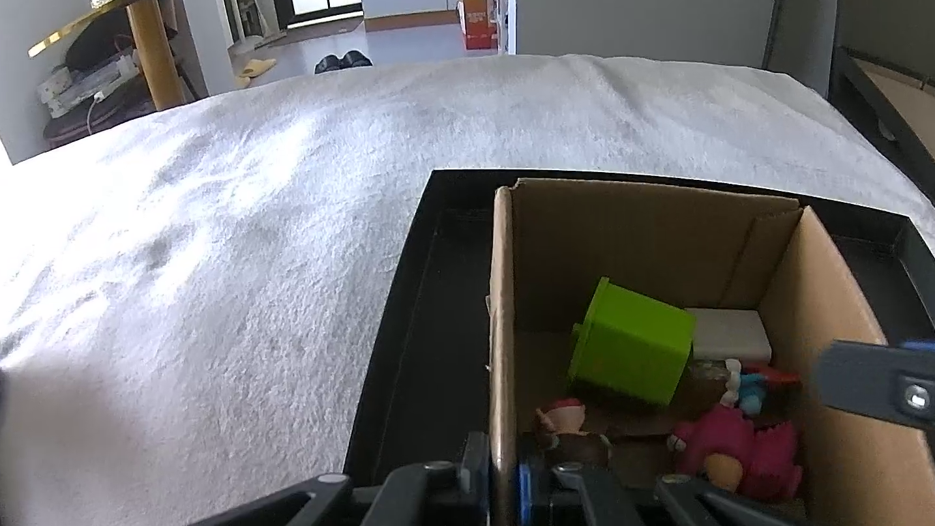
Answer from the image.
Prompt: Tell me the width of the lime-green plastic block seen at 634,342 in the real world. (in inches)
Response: That'd be about 1.9 in.

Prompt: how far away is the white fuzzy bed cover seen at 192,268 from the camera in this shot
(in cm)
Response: It's about 30.3 cm away.

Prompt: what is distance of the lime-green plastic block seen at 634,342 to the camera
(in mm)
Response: It's about 186 mm away.

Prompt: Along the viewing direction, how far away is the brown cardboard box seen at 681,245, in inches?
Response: 8.0 in.

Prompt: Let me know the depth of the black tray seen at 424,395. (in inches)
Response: 8.8 in from the camera.

